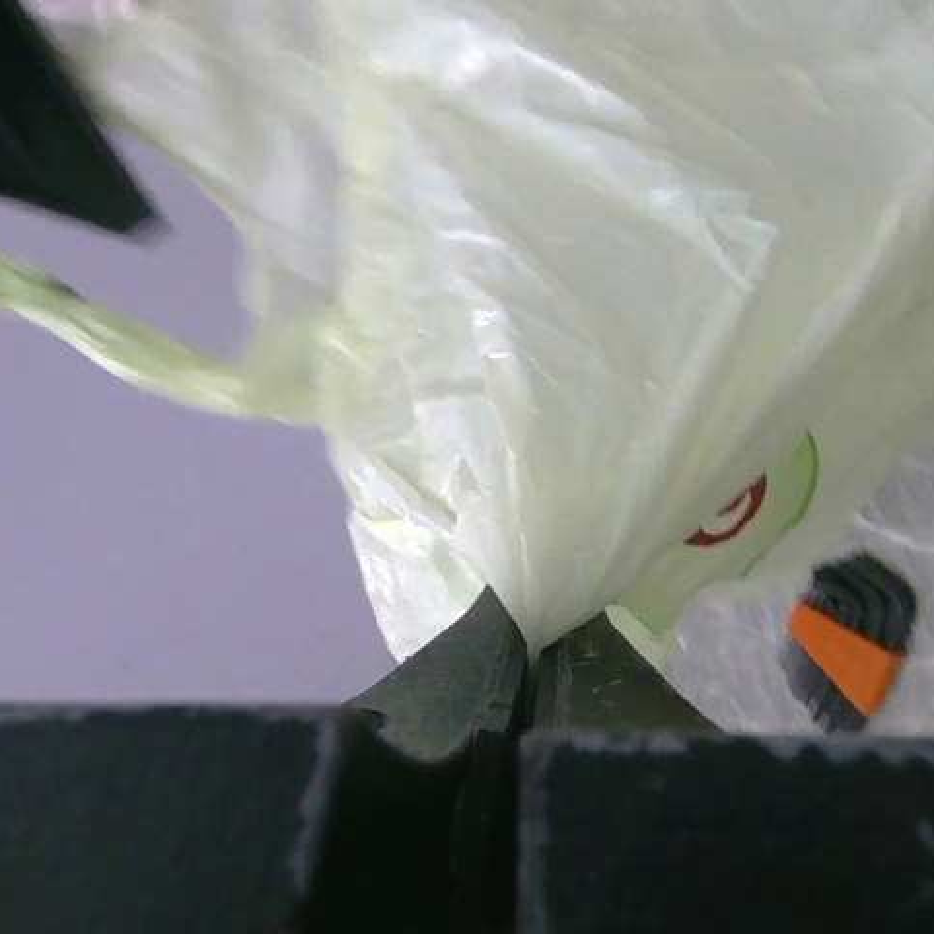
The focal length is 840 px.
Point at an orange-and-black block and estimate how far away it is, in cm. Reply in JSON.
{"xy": [855, 611], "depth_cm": 33.3}
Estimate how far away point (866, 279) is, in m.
0.143
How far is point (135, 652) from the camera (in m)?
0.619
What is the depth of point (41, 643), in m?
0.586
